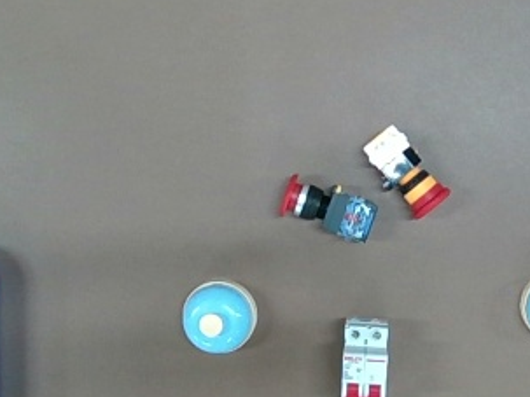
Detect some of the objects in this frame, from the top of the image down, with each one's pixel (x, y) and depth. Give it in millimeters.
- small cylindrical electrical connector: [390, 153]; 561 mm
- small cylindrical electrical connector: [350, 217]; 563 mm
- blue round button: [221, 315]; 559 mm

